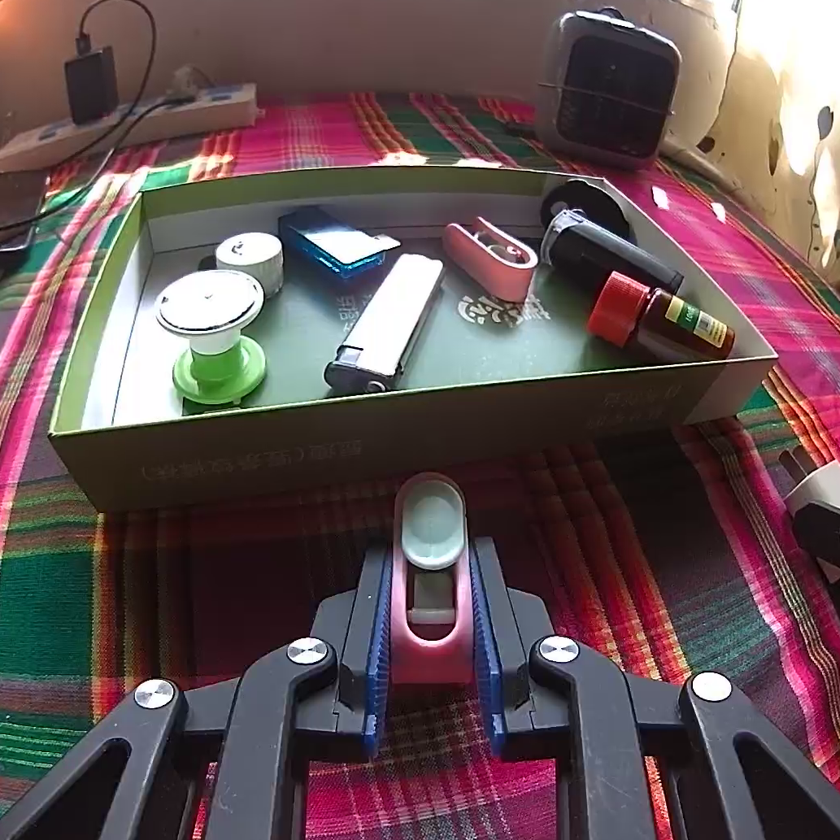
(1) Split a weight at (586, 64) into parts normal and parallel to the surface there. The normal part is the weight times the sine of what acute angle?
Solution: Roughly 7°.
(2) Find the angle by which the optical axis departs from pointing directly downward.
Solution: Roughly 41°.
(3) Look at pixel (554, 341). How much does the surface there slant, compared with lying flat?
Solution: Roughly 1°.
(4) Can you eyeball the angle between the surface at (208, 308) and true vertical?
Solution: Roughly 88°.
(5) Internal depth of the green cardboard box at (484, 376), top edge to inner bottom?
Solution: Roughly 3.5 centimetres.
